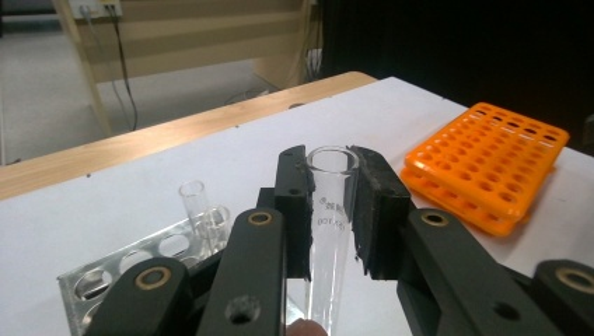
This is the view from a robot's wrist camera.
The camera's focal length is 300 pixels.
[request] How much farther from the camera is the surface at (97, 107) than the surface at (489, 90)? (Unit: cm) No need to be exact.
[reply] approx. 35 centimeters
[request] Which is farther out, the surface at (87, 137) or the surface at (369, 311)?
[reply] the surface at (87, 137)
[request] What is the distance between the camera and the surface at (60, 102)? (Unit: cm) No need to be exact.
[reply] approx. 189 centimeters
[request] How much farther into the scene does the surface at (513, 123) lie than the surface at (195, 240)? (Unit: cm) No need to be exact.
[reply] approx. 23 centimeters
